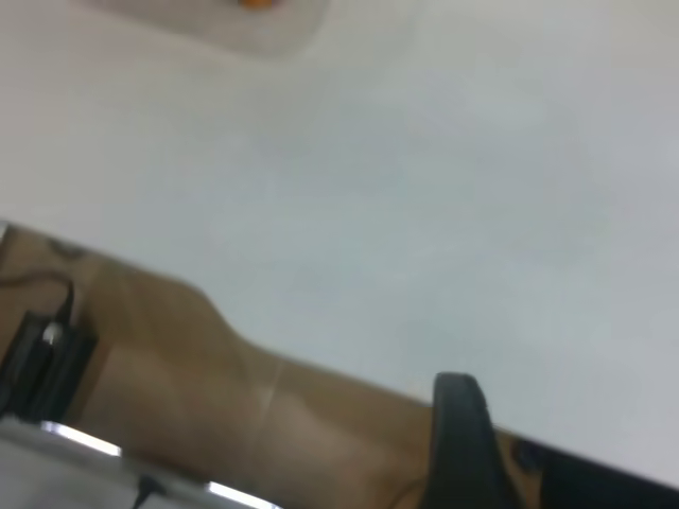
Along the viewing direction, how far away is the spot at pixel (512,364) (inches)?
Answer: It's about 15.3 inches away.
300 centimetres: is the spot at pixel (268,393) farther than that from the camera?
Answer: No
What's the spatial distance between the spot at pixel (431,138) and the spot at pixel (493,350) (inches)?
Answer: I'd say 5.5 inches.
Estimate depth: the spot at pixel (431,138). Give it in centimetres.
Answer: Depth: 42.0 centimetres.
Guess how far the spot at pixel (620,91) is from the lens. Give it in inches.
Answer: The camera is 16.7 inches from the spot at pixel (620,91).
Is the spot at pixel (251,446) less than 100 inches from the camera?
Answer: Yes
